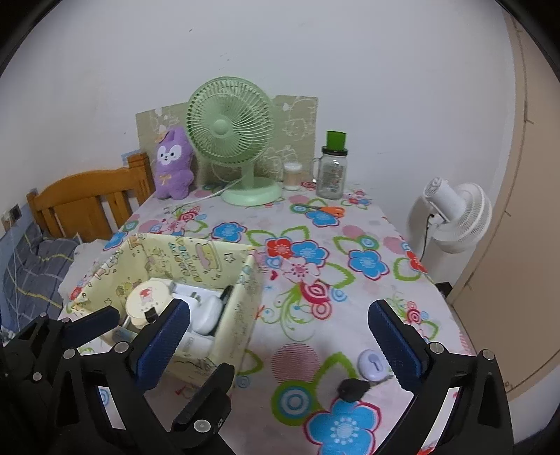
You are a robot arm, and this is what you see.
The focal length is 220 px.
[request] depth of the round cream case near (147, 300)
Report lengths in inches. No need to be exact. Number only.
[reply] 10
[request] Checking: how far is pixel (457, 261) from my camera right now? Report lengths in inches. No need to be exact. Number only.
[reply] 38
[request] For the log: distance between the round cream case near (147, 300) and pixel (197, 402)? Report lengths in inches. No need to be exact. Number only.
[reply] 9
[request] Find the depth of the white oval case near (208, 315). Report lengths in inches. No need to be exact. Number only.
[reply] 9
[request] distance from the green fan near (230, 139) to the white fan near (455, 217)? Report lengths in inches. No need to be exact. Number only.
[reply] 29
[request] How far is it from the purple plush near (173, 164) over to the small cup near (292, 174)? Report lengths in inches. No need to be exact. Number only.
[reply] 14
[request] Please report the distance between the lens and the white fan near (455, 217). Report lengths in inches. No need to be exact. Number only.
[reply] 22
